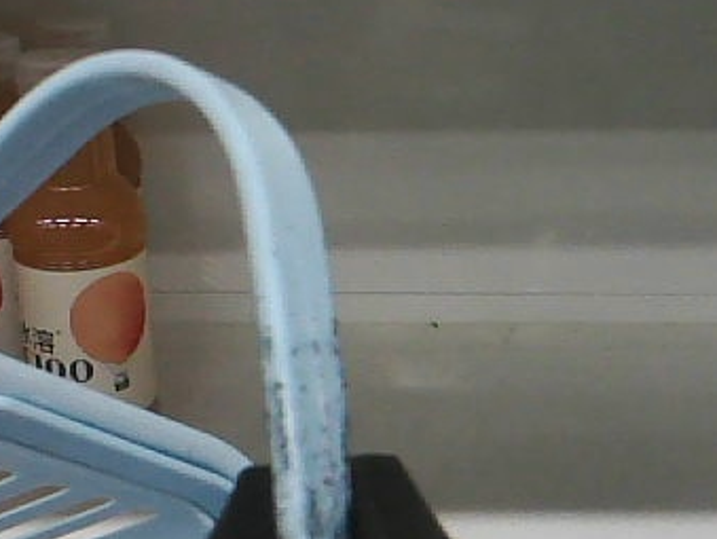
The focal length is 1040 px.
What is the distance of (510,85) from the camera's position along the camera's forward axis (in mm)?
620

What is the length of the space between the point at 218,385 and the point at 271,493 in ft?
1.567

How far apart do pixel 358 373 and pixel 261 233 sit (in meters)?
0.495

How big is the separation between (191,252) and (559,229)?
0.230m

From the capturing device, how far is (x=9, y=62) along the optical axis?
19.37 inches

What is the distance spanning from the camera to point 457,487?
0.506 metres

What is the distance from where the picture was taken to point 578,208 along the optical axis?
0.648m

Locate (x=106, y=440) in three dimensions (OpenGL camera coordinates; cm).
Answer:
(-5.3, -3.6, -21.7)

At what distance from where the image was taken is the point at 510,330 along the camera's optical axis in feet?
2.196

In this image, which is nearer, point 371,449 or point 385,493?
point 385,493

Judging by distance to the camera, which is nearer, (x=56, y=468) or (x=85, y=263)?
(x=56, y=468)

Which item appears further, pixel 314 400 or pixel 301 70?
pixel 301 70

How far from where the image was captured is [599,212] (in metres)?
0.650

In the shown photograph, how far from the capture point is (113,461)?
8.76 inches

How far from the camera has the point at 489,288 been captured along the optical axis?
2.184 feet

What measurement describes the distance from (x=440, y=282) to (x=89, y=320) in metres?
0.254

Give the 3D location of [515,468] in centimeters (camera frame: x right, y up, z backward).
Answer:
(7.8, -9.9, -52.5)

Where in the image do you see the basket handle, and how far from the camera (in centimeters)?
(280, 313), 10.4 centimeters
